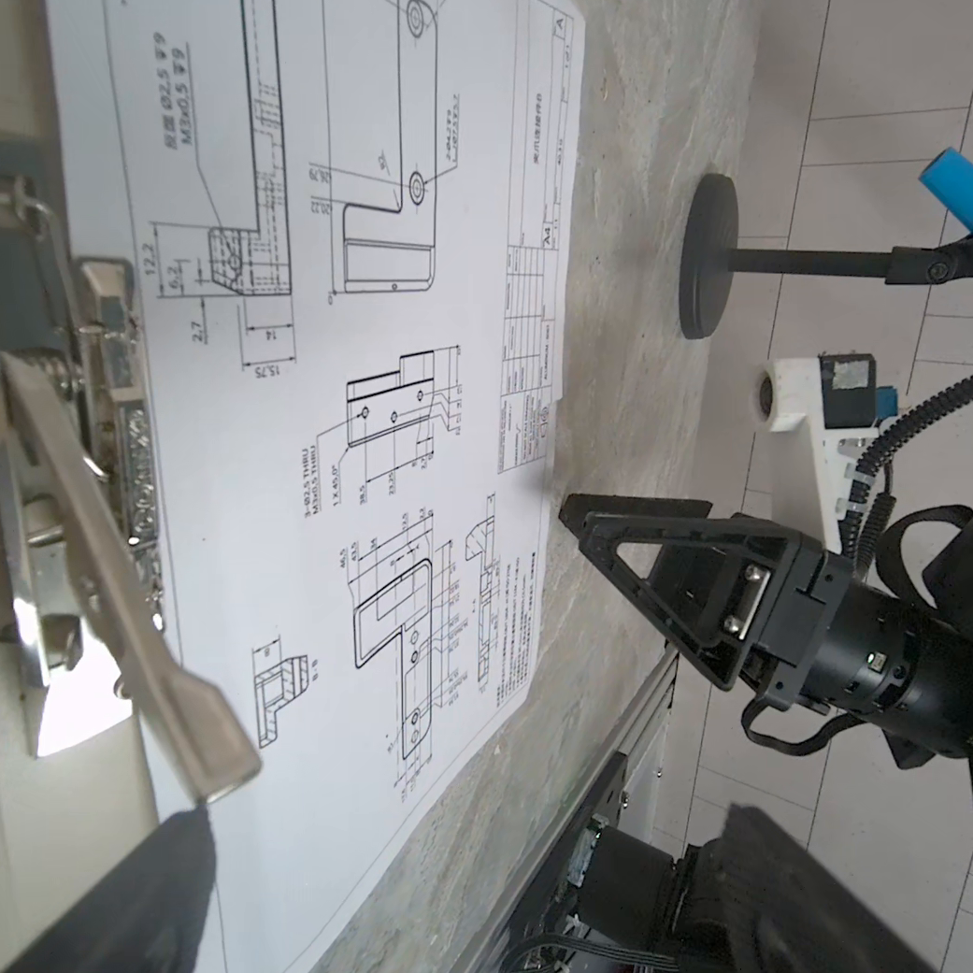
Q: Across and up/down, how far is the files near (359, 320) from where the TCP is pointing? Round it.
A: 3 centimeters to the left and 5 centimeters up
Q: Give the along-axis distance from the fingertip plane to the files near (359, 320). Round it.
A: Approximately 11 centimeters
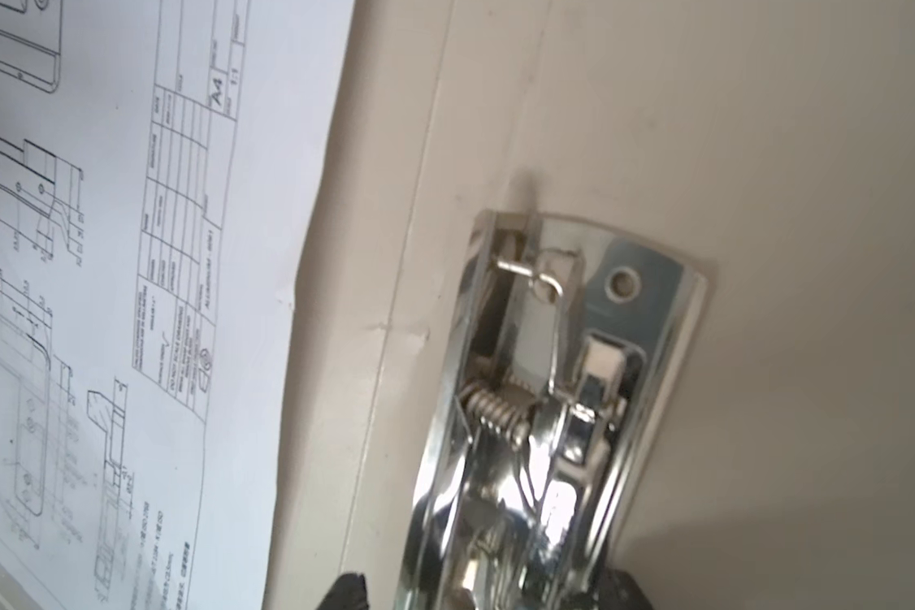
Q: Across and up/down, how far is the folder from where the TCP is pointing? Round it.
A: 6 centimeters to the right and 7 centimeters up
